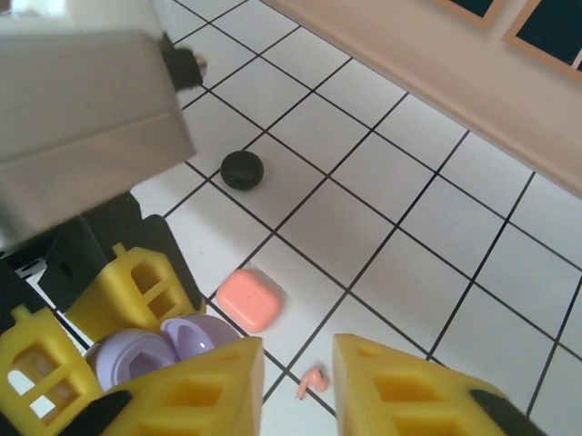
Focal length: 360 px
Based on the image, should the gripper go left or right to approach the pink case seen at (247, 300)? -> left
With the salmon-pink earbud as the fixed target, is the pink case seen at (247, 300) moved down or up in the image? -> down
Compared with the gripper, is the salmon-pink earbud farther left? -> no
Picture the gripper moving 80 millimetres forward the way it points: would its fingertips end up short of the salmon-pink earbud? -> yes
